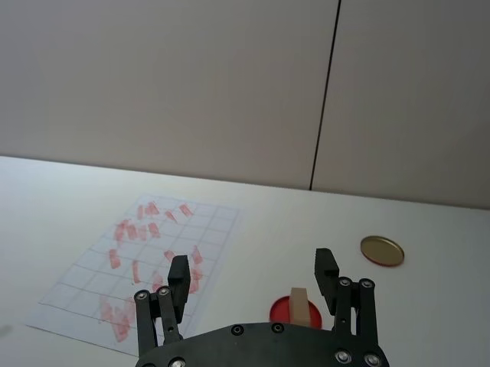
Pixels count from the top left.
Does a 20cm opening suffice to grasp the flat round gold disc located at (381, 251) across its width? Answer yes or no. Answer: Yes.
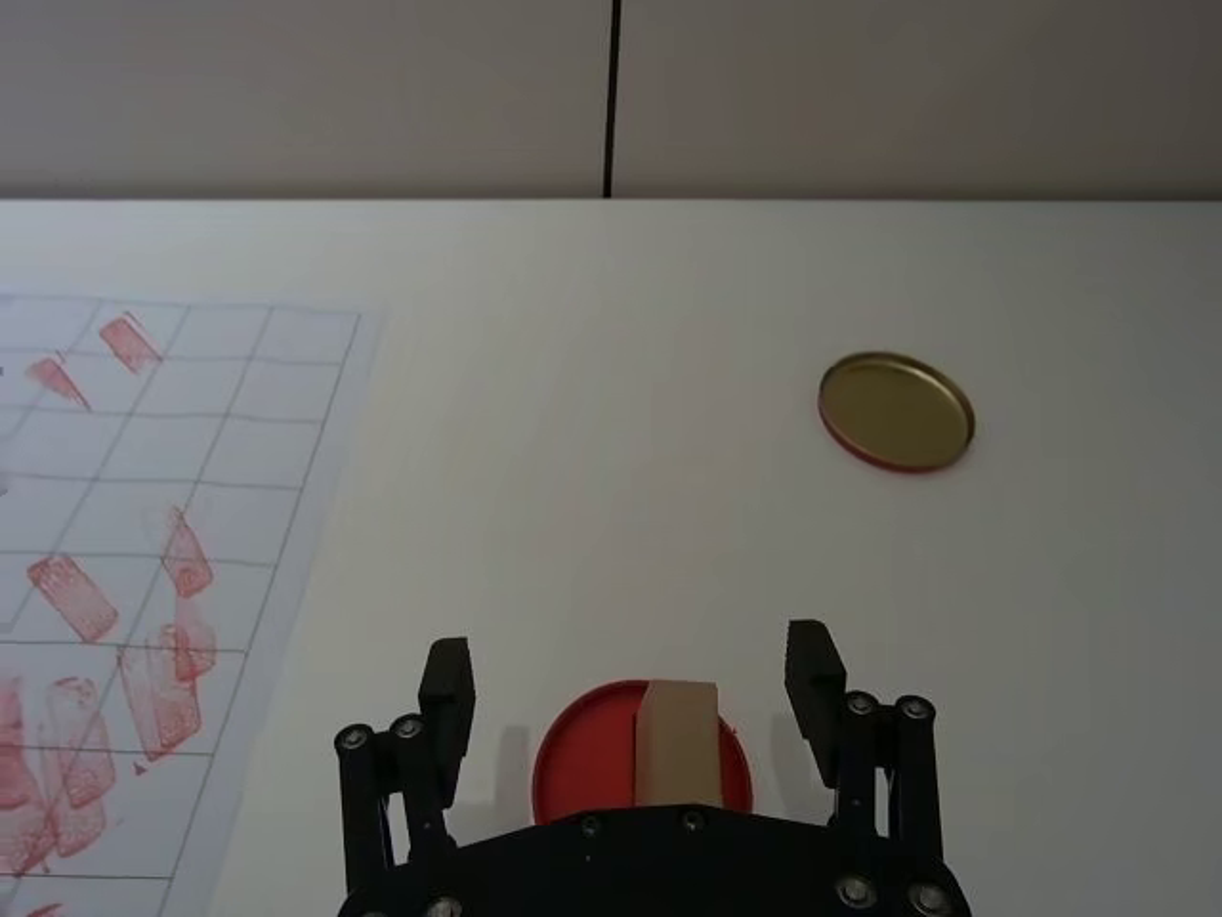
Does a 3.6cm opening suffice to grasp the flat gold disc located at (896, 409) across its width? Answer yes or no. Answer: No.
